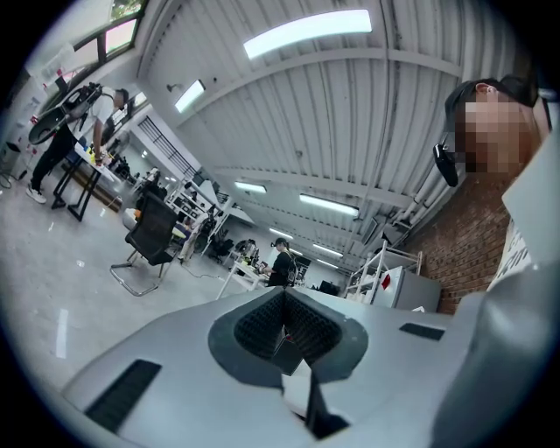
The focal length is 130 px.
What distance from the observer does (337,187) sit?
7.695 ft

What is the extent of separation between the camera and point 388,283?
1.140m

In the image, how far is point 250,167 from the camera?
3.451 m

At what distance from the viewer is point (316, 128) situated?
169.2cm

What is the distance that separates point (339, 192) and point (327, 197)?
0.380 metres

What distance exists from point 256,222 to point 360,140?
4531 millimetres

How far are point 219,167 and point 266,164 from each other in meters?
2.297

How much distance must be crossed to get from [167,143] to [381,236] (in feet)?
26.035

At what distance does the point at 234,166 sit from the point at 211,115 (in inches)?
66.47

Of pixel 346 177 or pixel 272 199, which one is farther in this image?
pixel 272 199

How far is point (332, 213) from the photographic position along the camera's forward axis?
11.543 feet

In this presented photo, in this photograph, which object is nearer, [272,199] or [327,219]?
[327,219]

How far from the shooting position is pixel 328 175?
2.404 meters

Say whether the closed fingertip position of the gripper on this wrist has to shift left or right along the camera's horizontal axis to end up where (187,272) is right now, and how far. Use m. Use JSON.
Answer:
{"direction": "left", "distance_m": 1.930}

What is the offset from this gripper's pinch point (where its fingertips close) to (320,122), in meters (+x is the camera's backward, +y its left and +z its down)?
(-1.463, -0.544, -1.470)

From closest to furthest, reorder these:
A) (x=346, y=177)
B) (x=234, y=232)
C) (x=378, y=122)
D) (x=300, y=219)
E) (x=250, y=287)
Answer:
(x=378, y=122) < (x=250, y=287) < (x=346, y=177) < (x=300, y=219) < (x=234, y=232)

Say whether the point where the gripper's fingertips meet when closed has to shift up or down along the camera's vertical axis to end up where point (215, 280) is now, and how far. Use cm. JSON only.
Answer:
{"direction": "down", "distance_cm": 139.2}

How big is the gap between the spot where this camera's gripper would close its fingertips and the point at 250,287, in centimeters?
206.8

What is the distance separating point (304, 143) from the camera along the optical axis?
80.87 inches

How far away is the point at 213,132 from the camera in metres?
2.738

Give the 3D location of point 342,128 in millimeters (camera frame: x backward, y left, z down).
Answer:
(-1496, -833, -1287)

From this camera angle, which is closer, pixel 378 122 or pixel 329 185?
pixel 378 122

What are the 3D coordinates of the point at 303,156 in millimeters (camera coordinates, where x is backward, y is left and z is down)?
(-2303, -401, -1228)

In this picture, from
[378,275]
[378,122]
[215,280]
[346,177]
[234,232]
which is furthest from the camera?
[234,232]

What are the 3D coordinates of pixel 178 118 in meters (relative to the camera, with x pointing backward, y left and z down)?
(-2.439, 2.733, -2.757)

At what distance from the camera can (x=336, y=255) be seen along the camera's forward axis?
16.152 ft

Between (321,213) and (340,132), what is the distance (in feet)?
8.121
